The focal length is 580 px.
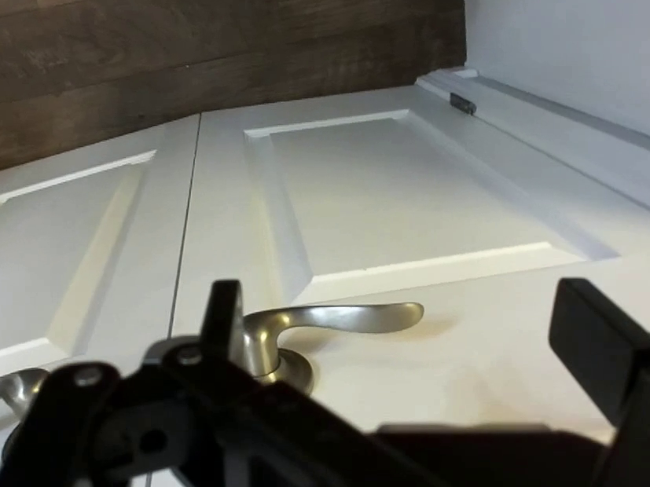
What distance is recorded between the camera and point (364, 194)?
0.690 meters

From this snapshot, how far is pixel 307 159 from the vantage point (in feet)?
2.761

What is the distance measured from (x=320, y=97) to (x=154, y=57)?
0.352m

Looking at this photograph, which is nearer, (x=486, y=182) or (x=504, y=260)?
(x=504, y=260)

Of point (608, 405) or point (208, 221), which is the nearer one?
point (608, 405)

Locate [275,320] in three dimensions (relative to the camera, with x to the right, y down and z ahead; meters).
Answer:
(-0.031, 0.048, 0.360)

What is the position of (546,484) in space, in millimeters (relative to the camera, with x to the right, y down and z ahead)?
(33, 36, 87)

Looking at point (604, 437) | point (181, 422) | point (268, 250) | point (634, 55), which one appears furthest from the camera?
point (634, 55)

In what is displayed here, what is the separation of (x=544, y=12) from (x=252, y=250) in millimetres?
658

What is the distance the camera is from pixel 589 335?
5.71 inches

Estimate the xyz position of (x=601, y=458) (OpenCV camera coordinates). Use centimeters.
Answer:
(4.2, 3.3, 9.1)

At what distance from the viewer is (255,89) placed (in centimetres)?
122.5

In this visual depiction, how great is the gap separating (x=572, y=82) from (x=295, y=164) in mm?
439

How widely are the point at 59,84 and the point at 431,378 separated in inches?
42.28

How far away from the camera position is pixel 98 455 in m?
0.092

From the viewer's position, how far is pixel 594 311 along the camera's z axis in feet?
0.470

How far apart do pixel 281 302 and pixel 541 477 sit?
39.6cm

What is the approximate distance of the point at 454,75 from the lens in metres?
1.198

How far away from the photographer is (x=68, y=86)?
1.157 m

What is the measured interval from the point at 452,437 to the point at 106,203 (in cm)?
79.4

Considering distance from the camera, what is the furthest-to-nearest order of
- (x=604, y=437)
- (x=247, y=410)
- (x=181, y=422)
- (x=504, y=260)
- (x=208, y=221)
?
1. (x=208, y=221)
2. (x=504, y=260)
3. (x=604, y=437)
4. (x=181, y=422)
5. (x=247, y=410)

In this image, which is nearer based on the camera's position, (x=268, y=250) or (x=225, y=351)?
(x=225, y=351)

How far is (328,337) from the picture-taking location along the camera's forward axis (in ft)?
1.390
